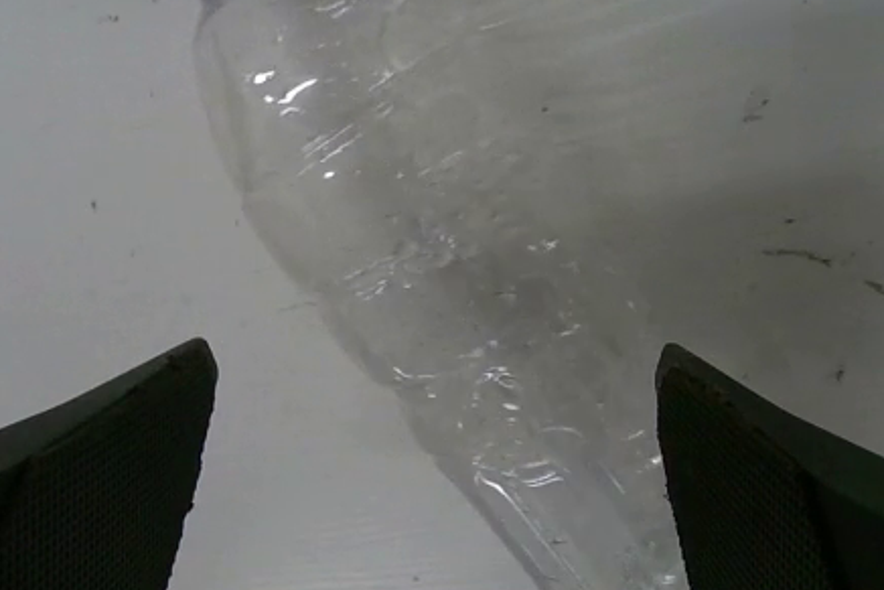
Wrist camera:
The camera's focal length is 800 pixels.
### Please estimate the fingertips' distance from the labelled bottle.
71 millimetres.

